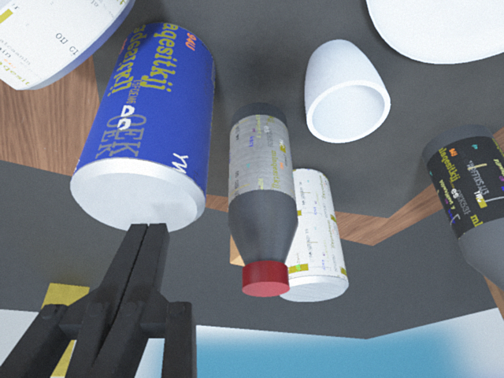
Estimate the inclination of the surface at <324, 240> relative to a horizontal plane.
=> 90 deg
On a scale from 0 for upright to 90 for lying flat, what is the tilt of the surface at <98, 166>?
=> 44 deg
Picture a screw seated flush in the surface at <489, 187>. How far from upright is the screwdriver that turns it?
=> 90 deg
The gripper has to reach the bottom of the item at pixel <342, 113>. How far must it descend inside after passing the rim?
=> 1.9 inches
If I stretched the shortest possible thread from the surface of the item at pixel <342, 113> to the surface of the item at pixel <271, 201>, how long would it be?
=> 1.2 inches
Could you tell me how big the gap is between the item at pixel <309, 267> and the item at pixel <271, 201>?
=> 1.7 inches
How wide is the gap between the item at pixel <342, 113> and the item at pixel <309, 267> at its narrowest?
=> 3.6 inches
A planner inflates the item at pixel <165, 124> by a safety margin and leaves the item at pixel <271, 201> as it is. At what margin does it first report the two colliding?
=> 1.2 inches
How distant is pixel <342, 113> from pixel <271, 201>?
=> 3.5 inches
